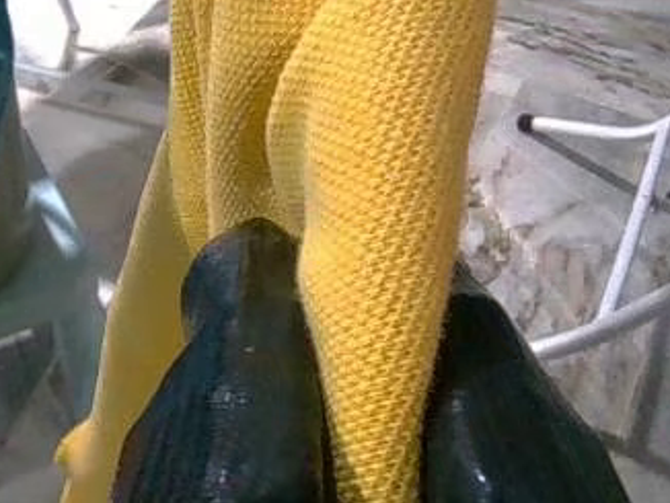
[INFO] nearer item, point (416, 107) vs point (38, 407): point (416, 107)
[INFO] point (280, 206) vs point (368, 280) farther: point (280, 206)
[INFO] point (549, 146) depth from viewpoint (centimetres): 129.5
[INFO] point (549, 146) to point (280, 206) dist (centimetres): 126.2
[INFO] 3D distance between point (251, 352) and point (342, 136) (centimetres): 1.8
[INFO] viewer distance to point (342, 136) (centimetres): 6.6
